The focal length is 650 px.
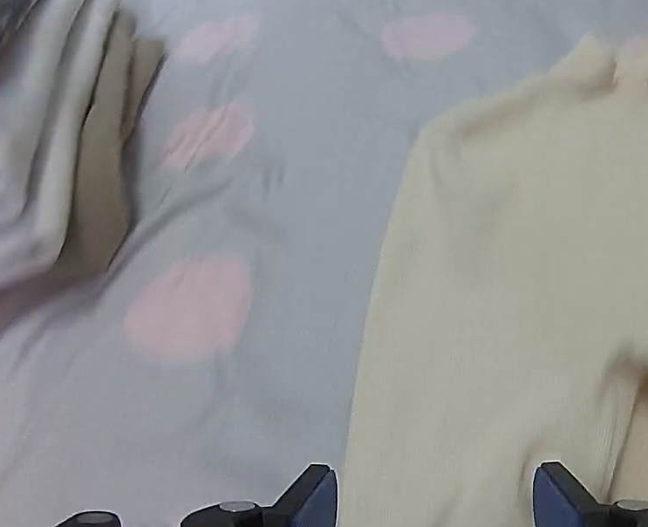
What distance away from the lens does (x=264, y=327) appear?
12.69 inches

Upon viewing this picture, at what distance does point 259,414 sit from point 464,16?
35.6 cm

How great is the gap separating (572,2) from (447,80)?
158mm

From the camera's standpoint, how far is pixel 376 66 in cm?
45.5

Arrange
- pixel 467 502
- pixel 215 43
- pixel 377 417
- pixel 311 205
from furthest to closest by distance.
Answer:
pixel 215 43 > pixel 311 205 > pixel 377 417 > pixel 467 502

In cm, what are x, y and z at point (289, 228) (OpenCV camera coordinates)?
(-1.9, -2.0, 36.3)

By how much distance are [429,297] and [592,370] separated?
0.284ft

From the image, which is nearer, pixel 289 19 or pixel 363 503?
pixel 363 503

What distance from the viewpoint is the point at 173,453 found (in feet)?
0.944

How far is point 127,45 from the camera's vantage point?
0.486 meters

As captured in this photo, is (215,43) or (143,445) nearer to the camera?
(143,445)

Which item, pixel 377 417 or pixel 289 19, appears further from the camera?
pixel 289 19

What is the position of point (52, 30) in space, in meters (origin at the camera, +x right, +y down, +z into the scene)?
(-0.182, -0.153, 0.383)

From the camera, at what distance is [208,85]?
48.7cm

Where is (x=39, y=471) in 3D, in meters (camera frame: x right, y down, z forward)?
(-0.148, 0.100, 0.296)

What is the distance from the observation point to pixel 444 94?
0.417m

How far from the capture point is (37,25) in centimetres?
37.0

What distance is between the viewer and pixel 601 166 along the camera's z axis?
347 mm

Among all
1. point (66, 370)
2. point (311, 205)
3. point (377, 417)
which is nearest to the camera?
point (377, 417)

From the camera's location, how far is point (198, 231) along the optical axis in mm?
376

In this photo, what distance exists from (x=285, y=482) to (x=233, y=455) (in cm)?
2.9

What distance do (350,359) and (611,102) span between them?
24.2 centimetres

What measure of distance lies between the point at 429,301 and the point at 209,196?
0.158m
